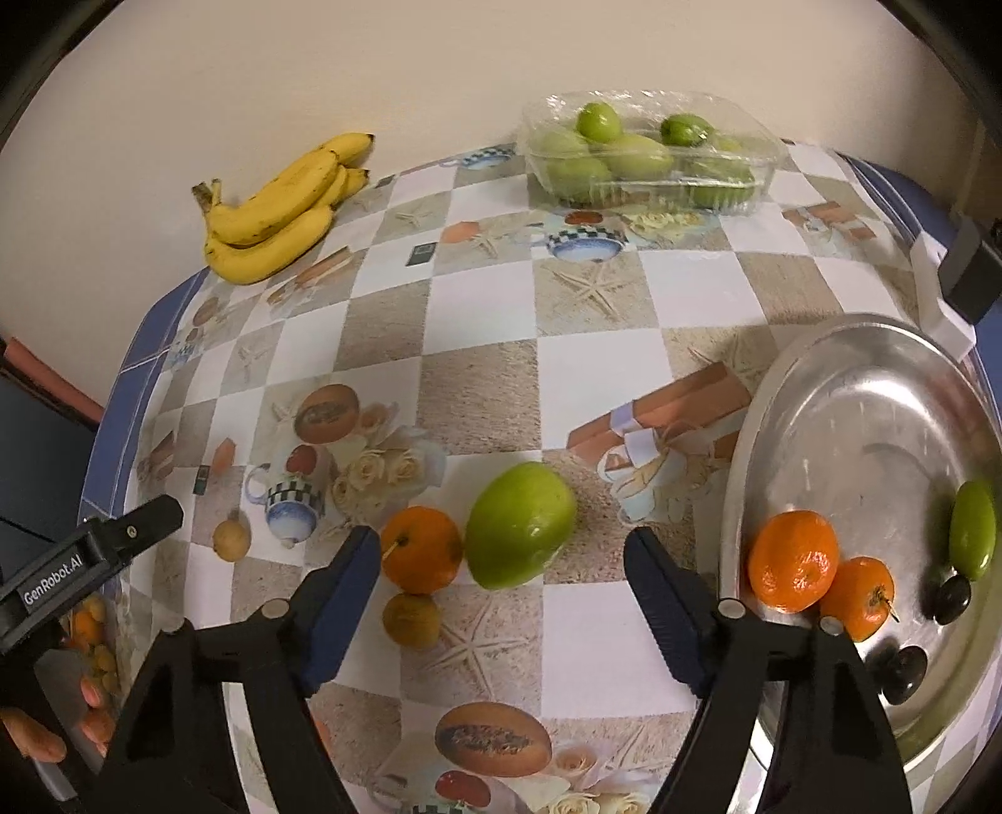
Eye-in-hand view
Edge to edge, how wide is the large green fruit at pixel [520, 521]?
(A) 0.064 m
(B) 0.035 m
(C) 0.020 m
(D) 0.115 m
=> (B) 0.035 m
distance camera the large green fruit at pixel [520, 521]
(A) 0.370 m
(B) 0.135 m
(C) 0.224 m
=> (B) 0.135 m
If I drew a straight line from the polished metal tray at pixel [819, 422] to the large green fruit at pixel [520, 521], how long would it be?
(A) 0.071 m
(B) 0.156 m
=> (B) 0.156 m
